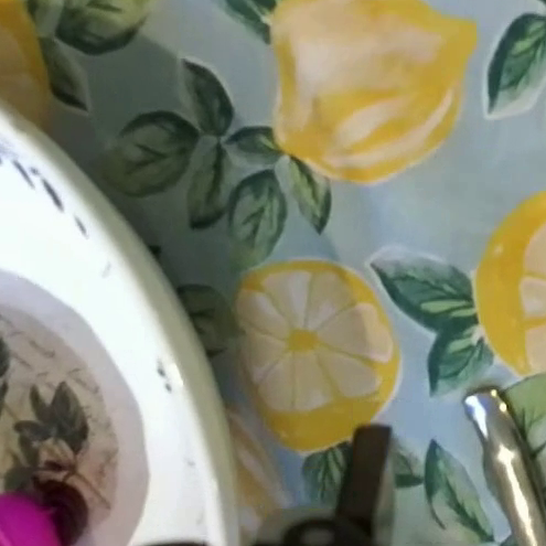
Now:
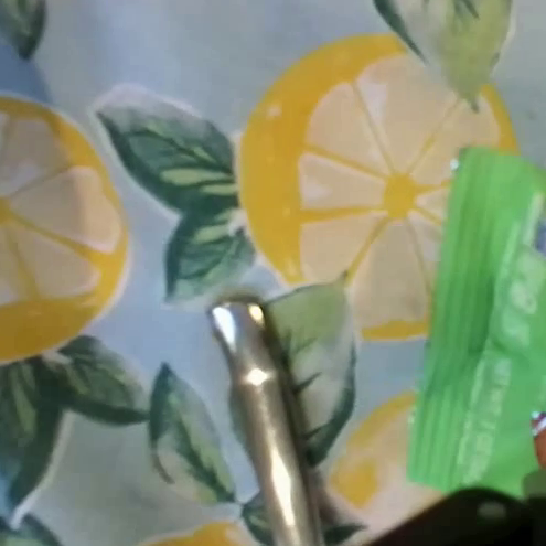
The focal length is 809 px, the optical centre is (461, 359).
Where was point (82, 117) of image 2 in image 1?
[361, 268]
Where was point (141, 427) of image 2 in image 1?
[420, 488]
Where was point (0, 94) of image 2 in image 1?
[304, 259]
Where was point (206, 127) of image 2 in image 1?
[450, 269]
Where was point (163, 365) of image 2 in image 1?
[432, 441]
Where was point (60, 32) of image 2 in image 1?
[341, 210]
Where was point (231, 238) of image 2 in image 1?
[474, 346]
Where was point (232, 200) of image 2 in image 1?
[473, 319]
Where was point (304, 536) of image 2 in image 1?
out of view
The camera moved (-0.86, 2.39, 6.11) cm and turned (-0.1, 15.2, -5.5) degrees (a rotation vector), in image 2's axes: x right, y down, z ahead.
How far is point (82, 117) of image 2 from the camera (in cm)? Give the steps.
Match in image 1: (361, 268)
Lens distortion: small
With the camera's turn undone = (361, 268) rotated by (0.1, -15.2, 5.5) degrees = (141, 239)
Parallax in y = 239 − 117 = 122 px
Pixels from centre = 239 − 359 = -120 px
Depth = (focal length × move down − pixels from centre × move ahead) / parallax = (809 × 2.39 − (-120) × 6.11) / 122 = (1933.51 − (-733.2)) / 122 = 2666.71 / 122 = 21.9 cm
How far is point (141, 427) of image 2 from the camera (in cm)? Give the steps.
Match in image 1: (420, 488)
Lens distortion: small
With the camera's turn undone = (420, 488) rotated by (0.1, -15.2, 5.5) degrees = (184, 478)
Parallax in y = 478 − 427 = 51 px
Pixels from centre = 478 − 359 = 119 px
Depth = (focal length × move down − pixels from centre × move ahead) / parallax = (809 × 2.39 − 119 × 6.11) / 51 = (1933.51 − 727.09) / 51 = 1206.42 / 51 = 23.7 cm
